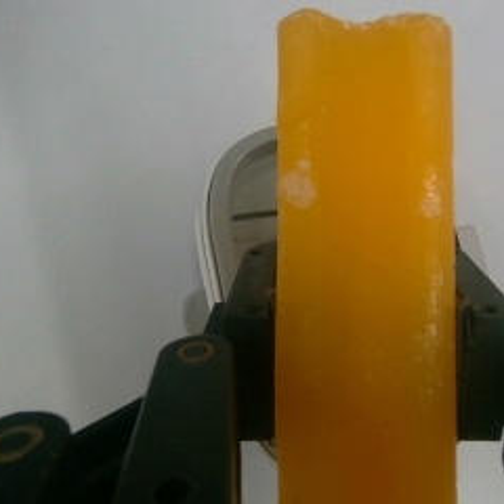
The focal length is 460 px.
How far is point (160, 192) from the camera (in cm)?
20.4
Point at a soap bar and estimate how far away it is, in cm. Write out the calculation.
Position in the image: (366, 238)
Edges: (278, 257), (452, 257)
Span in pixels = 452 - 278 = 174 px
Actual span: about 2.9 cm
Distance = focal length * actual span / span in pixels = 460 * 2.9 / 174 = 7.7 cm
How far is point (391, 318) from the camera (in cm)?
7.3
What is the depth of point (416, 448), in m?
0.073
